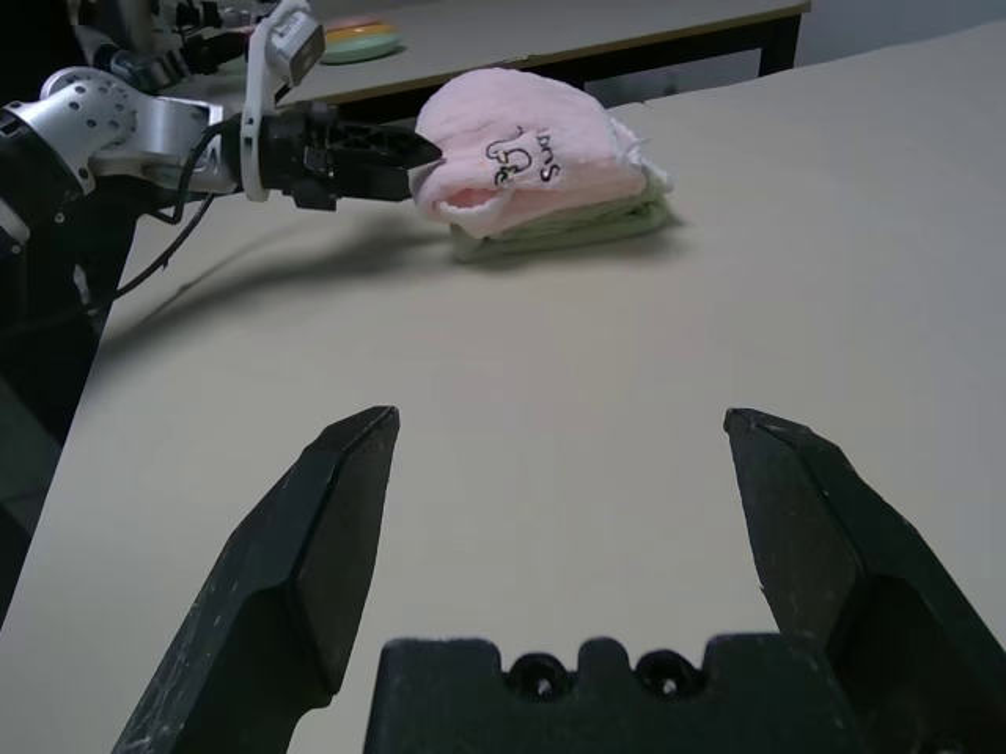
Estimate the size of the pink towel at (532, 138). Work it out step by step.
Real size ≈ 14.7 cm
Opposite edges: (416, 171), (610, 117)
Size in pixels = sqrt((610 - 416)^2 + (171 - 117)^2) = 201 px
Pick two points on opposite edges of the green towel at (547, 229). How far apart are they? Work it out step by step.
Real size ≈ 16.9 cm
Opposite edges: (457, 256), (663, 196)
Size in pixels = sqrt((663 - 457)^2 + (256 - 196)^2) = 215 px
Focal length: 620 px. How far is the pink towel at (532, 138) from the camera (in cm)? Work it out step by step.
Distance from the camera = focal length * real size / size in pixels = 620 * 14.7 / 201 = 45.3 cm
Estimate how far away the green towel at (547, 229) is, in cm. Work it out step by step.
Distance from the camera = focal length * real size / size in pixels = 620 * 16.9 / 215 = 48.7 cm
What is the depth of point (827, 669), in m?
0.06
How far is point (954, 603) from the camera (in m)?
0.07
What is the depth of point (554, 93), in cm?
46.3
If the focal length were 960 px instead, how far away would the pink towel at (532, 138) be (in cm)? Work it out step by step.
Distance from the camera = focal length * real size / size in pixels = 960 * 14.7 / 201 = 70.2 cm
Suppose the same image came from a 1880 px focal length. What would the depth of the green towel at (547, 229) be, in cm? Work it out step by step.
Distance from the camera = focal length * real size / size in pixels = 1880 * 16.9 / 215 = 147.8 cm
